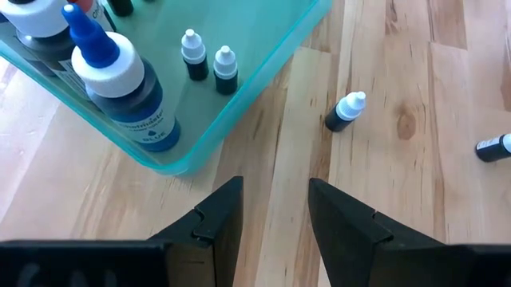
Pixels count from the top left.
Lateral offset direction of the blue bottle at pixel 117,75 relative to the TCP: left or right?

left

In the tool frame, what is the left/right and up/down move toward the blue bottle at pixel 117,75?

left by 2.9 inches, up by 1.8 inches

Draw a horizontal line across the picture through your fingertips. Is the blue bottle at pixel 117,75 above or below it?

above

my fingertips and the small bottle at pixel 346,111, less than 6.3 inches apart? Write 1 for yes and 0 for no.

1

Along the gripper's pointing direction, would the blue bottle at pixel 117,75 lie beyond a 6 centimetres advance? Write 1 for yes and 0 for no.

0

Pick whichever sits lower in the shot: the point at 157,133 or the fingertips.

the fingertips

